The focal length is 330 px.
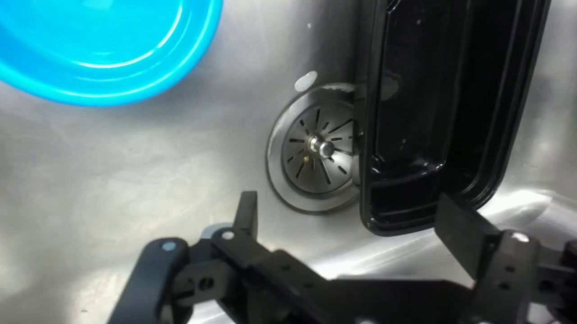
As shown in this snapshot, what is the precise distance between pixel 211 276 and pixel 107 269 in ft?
0.53

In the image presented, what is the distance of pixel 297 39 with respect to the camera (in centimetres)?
22.5

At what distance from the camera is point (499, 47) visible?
0.875 feet

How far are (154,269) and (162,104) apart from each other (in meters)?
0.14

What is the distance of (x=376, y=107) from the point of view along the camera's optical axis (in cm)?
23.0

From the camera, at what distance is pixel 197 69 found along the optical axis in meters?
0.21

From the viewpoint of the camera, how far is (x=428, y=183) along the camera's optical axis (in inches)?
12.61

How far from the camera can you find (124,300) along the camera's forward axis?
0.276 feet

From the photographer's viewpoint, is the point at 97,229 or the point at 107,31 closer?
the point at 107,31

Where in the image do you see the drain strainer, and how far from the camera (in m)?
[311, 155], 0.266 m

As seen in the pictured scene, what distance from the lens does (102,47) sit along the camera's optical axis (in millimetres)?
172

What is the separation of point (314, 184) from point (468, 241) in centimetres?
15.4

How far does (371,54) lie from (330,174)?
0.342 feet

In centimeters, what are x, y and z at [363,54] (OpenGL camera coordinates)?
(5.3, 7.7, -23.3)

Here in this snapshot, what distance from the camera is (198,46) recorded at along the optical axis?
16.3 cm

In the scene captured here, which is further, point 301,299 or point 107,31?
point 107,31

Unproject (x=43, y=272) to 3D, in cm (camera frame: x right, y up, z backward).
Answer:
(-15.9, -7.0, -21.4)

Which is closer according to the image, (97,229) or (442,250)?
(97,229)

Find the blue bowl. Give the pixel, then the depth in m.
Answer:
(103,49), 0.172 m
